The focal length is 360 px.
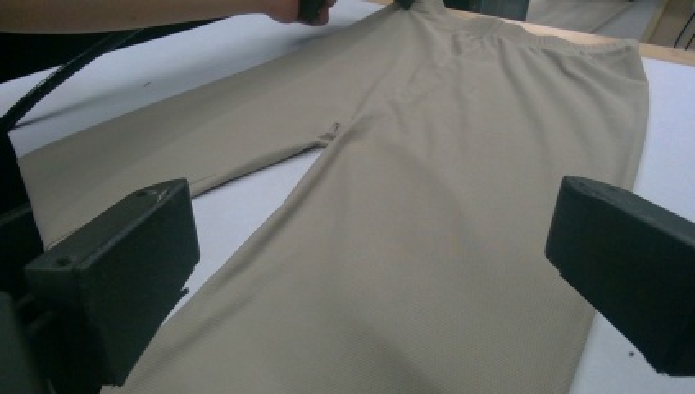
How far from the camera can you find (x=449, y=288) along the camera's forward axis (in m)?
0.175

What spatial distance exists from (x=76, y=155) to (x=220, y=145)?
0.411 feet

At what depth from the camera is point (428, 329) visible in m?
0.160

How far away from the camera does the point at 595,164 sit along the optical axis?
0.768 feet

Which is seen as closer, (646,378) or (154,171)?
(646,378)

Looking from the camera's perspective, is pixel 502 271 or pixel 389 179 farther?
pixel 389 179

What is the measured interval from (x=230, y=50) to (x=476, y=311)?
1.396ft

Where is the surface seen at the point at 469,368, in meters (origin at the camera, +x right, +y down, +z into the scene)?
(0.050, 0.071, 0.146)

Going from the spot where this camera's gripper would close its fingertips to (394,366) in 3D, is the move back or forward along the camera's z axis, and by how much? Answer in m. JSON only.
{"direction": "forward", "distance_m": 0.037}

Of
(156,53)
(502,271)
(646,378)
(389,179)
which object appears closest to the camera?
(646,378)

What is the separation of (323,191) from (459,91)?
172 millimetres

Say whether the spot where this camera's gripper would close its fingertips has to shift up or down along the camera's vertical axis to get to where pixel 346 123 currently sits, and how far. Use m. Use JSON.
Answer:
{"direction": "up", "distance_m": 0.066}

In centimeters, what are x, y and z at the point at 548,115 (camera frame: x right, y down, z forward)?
(16.0, -6.4, 28.2)

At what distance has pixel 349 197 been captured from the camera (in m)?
0.229

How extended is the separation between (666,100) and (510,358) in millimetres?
278

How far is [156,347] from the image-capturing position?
0.165 metres

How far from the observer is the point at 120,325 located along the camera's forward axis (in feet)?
0.202

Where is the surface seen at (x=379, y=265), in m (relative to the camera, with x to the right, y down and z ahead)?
(0.017, 0.036, 0.189)

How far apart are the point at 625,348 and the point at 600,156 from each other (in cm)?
14.1

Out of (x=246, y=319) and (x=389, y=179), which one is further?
(x=389, y=179)

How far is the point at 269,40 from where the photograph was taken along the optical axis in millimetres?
467

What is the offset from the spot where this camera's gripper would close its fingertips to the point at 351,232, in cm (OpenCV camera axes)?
(-0.6, 1.4, 9.5)

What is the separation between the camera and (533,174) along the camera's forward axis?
0.761 feet

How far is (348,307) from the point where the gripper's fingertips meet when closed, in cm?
7.6

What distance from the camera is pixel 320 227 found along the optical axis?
0.212 metres

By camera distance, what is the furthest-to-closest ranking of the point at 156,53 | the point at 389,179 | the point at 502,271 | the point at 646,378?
the point at 156,53
the point at 389,179
the point at 502,271
the point at 646,378

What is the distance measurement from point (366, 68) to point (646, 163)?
0.831 ft
